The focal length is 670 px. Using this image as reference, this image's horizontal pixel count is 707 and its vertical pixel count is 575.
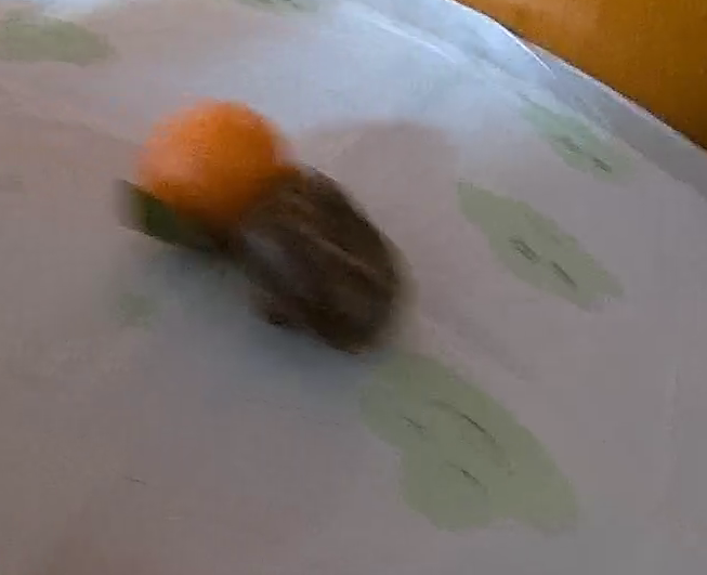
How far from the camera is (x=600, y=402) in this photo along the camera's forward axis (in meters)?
0.201

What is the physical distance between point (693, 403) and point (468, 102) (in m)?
0.158

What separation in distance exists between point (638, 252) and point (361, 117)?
4.80 inches

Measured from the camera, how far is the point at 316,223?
0.168 meters

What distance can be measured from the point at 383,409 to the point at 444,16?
0.272 m

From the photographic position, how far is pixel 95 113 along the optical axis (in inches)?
8.90

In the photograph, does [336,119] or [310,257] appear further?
[336,119]

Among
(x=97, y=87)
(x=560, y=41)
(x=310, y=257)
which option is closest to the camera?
(x=310, y=257)

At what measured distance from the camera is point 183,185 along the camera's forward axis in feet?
0.564

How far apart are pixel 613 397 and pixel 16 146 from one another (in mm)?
211

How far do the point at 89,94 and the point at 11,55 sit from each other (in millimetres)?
52

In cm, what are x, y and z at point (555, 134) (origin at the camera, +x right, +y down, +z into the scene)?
(9.7, -7.7, 30.4)

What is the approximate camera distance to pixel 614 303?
0.234 metres

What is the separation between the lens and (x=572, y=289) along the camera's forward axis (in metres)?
0.231

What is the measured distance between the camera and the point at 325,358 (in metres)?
0.178

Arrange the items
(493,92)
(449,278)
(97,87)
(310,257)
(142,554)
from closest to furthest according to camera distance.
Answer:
1. (142,554)
2. (310,257)
3. (449,278)
4. (97,87)
5. (493,92)

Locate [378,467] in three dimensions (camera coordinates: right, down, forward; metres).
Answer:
(0.007, 0.044, 0.161)

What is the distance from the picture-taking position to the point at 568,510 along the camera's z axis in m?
0.171

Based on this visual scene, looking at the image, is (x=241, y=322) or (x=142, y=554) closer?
(x=142, y=554)

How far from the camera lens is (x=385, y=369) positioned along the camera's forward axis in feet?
0.598

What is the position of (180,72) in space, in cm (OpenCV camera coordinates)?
(-6.3, -9.0, 25.6)

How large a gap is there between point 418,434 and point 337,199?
0.212 feet
